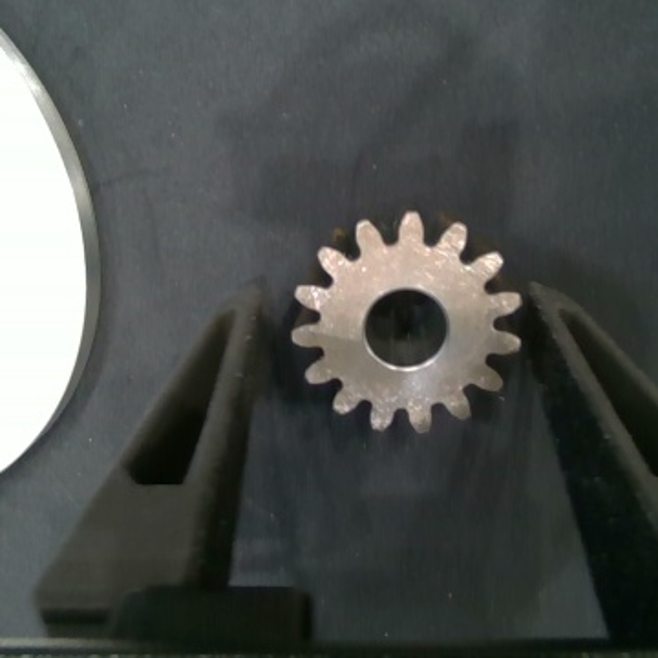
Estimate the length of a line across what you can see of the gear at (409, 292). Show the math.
True size ≈ 3.7 cm
Edge pixels: (400, 408), (416, 215)
Size in the image = sqrt((416 - 400)^2 + (408 - 215)^2) = 194 px
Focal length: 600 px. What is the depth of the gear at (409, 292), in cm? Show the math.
Distance = focal length * true size / size in the image = 600 * 3.7 / 194 = 11.4 cm
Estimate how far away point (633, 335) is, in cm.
13.0
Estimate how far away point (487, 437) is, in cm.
14.0
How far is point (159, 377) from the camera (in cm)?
14.2
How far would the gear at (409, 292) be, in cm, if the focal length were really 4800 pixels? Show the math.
Distance = focal length * true size / size in the image = 4800 * 3.7 / 194 = 91.5 cm
